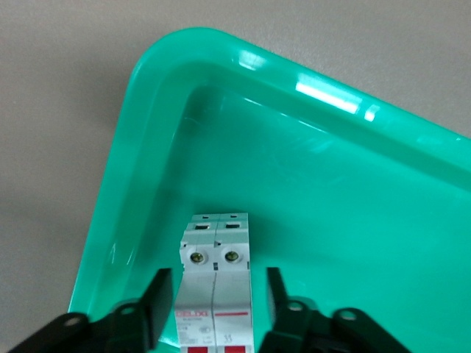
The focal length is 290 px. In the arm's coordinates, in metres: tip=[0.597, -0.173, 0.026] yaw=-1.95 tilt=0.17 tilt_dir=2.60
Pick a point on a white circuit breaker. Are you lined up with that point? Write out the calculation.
White circuit breaker: pixel (216, 283)
Spot straight below the gripper: (218, 281)
Offset right in the picture ≈ 0.001 m
Offset up in the picture ≈ 0.016 m
Picture right, in the arm's axes = (cos(yaw), sin(yaw)) = (cos(-1.95), sin(-1.95)) = (-0.370, -0.929)
Picture up, in the arm's axes = (-sin(yaw), cos(yaw)) = (0.929, -0.370)
Move = offset right × picture right + offset up × picture up = 0.001 × (-0.370, -0.929) + 0.016 × (0.929, -0.370) = (0.014, -0.007) m
Goal = tip + move = (0.597, -0.173) + (0.014, -0.007) = (0.611, -0.180) m
Distance to move = √(0.014² + (-0.007)²) = 0.016 m
Lined up (within 0.02 m)? 0.016 < 0.02, so yes
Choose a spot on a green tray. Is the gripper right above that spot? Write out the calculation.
Green tray: pixel (184, 63)
Spot straight below the gripper: (218, 281)
Offset right in the picture ≈ -0.013 m
Offset up in the picture ≈ 0.117 m
Picture right, in the arm's axes = (cos(yaw), sin(yaw)) = (cos(-1.95), sin(-1.95)) = (-0.370, -0.929)
Picture up, in the arm's axes = (-sin(yaw), cos(yaw)) = (0.929, -0.370)
Move = offset right × picture right + offset up × picture up = -0.013 × (-0.370, -0.929) + 0.117 × (0.929, -0.370) = (0.114, -0.031) m
Goal = tip + move = (0.597, -0.173) + (0.114, -0.031) = (0.711, -0.204) m
Distance to move = √(0.114² + (-0.031)²) = 0.118 m
Lined up (within 0.02 m)? 0.118 ≥ 0.02, so no
